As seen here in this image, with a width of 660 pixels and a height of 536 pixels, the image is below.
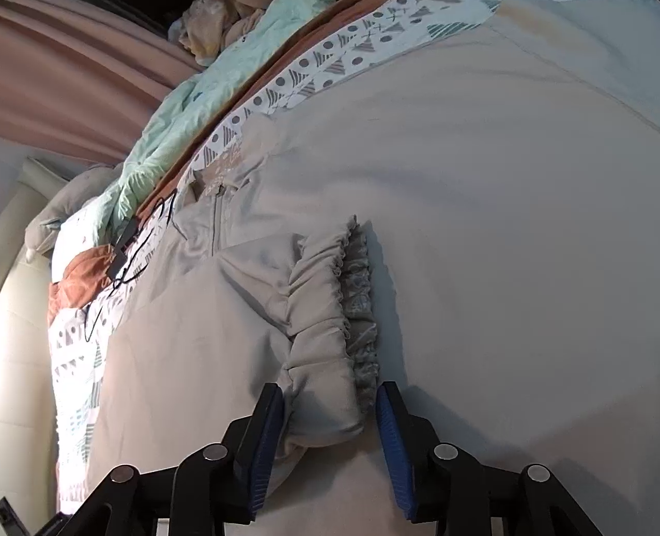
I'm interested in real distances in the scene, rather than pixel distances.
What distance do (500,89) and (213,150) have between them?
418mm

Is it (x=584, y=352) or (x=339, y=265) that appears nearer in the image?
(x=584, y=352)

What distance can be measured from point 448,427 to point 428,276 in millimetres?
66

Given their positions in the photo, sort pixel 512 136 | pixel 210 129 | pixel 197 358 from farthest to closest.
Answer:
1. pixel 210 129
2. pixel 197 358
3. pixel 512 136

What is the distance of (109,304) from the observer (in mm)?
539

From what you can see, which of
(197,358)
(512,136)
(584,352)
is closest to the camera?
(584,352)

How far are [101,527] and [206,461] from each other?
3.5cm

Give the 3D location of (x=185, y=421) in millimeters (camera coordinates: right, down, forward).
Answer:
(-104, 107, 193)

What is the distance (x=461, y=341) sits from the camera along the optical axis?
11.3 cm

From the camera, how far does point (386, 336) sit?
0.135 meters

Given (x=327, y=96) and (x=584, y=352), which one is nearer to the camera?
(x=584, y=352)

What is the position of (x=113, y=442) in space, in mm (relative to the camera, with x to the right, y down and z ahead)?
(-268, 203, 280)

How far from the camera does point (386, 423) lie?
0.091m

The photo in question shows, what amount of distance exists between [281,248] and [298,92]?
0.280 meters

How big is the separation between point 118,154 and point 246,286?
153.0 cm

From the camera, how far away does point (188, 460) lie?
64 mm

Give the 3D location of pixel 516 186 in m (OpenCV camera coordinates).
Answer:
(0.087, -0.041, 0.129)

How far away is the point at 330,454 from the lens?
0.121 metres

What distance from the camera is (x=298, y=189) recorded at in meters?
0.243

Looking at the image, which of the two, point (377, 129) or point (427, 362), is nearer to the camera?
point (427, 362)

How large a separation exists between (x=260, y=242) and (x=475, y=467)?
197 mm

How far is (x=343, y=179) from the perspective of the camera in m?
0.213

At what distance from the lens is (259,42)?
711 mm
